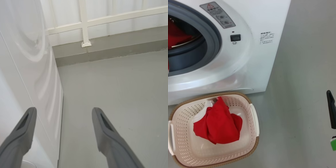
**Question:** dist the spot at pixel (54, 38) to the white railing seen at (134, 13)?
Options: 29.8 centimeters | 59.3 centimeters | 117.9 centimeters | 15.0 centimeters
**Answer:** 59.3 centimeters

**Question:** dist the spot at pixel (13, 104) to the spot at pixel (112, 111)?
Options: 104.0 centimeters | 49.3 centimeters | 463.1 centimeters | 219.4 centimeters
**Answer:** 49.3 centimeters

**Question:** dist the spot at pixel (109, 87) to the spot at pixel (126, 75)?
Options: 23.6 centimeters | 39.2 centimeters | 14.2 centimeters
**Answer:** 14.2 centimeters

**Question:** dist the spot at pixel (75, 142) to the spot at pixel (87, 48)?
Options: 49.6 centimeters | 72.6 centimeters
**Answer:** 72.6 centimeters

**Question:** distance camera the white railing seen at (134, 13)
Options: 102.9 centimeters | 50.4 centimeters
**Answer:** 102.9 centimeters

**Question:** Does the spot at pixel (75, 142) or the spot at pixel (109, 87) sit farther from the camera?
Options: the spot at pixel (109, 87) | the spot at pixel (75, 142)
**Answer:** the spot at pixel (109, 87)

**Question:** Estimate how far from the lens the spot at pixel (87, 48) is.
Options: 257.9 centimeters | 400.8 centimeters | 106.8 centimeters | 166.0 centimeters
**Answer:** 106.8 centimeters

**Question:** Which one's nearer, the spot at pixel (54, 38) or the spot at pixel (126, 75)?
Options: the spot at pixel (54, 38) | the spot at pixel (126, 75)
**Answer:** the spot at pixel (126, 75)

